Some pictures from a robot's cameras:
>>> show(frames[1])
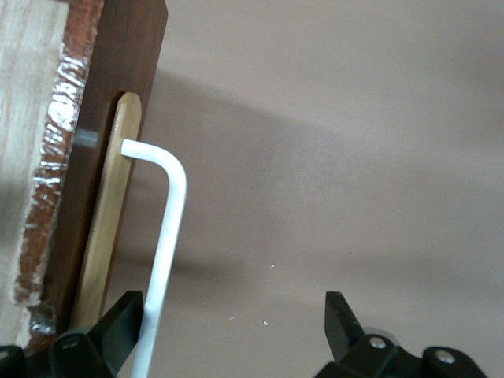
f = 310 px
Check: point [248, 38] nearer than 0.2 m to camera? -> no
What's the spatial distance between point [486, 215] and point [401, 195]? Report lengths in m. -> 0.092 m
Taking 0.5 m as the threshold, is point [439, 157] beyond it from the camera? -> no
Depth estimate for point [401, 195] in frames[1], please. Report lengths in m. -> 0.298 m
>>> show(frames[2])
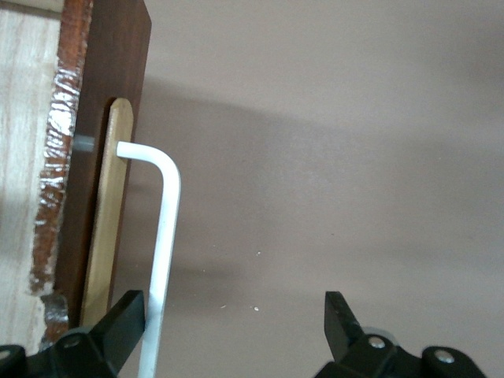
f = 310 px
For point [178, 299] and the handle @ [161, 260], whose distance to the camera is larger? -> point [178, 299]
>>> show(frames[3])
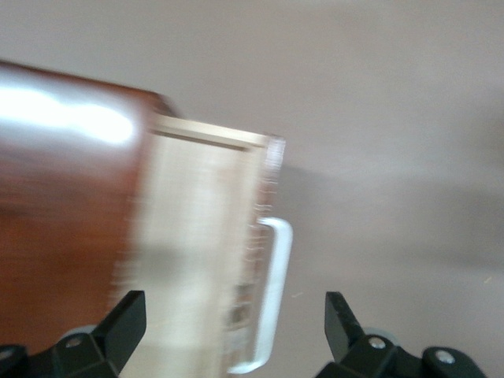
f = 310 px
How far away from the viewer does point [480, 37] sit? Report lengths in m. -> 0.482 m
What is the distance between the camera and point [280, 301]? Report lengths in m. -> 0.483 m
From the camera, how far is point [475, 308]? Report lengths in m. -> 0.502 m
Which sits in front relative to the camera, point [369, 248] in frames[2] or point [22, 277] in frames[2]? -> point [22, 277] in frames[2]
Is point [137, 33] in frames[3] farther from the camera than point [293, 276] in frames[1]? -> yes
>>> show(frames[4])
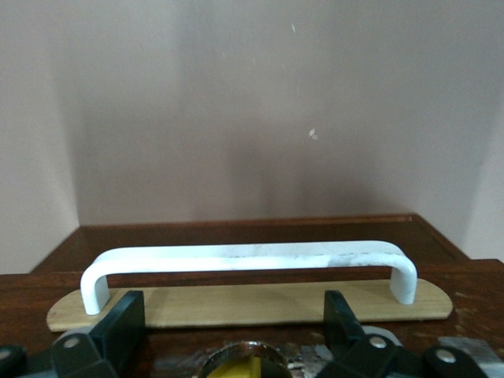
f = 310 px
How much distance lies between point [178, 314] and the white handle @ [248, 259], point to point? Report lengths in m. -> 0.050 m
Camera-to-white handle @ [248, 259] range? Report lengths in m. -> 0.145 m
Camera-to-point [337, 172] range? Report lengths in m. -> 0.296 m
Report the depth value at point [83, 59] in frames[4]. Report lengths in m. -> 0.253 m
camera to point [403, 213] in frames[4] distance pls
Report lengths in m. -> 0.314 m
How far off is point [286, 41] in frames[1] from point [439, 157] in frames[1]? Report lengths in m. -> 0.189 m
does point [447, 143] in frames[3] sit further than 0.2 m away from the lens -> yes
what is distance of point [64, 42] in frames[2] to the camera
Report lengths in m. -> 0.105 m
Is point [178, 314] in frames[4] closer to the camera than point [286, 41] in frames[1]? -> yes
